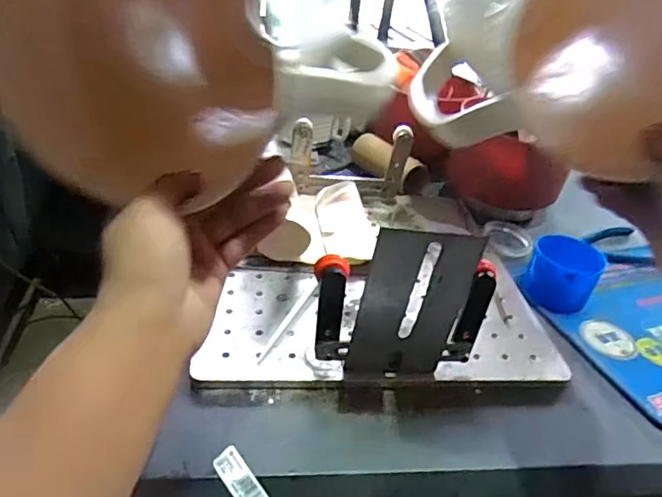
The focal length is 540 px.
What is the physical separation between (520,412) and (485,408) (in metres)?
0.026

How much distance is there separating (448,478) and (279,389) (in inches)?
5.11

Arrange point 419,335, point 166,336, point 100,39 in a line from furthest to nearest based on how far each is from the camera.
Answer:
point 100,39 → point 419,335 → point 166,336

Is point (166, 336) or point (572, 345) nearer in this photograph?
point (166, 336)

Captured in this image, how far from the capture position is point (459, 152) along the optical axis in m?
0.650

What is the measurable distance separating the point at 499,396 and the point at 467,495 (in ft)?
0.285

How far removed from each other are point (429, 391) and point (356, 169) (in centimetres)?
37.1

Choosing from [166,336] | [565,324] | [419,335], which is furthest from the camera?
[565,324]

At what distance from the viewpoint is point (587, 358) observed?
0.454 metres

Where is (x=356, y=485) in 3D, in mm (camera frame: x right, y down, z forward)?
(17, 152, 346)

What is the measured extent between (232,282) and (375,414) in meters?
0.173

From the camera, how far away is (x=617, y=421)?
0.404 m

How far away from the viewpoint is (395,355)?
401 millimetres

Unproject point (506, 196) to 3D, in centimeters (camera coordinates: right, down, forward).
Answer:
(20.7, -6.1, 63.9)

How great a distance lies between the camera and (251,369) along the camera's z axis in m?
0.398

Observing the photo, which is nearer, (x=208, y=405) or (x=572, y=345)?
(x=208, y=405)

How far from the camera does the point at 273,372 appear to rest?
1.311 feet

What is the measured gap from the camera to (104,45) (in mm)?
584

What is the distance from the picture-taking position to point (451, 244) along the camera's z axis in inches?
13.64

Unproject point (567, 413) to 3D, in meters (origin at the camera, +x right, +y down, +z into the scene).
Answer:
(0.178, 0.124, 0.407)

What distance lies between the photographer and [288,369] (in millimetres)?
402

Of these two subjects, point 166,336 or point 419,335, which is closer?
point 166,336

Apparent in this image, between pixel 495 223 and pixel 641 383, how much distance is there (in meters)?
0.234
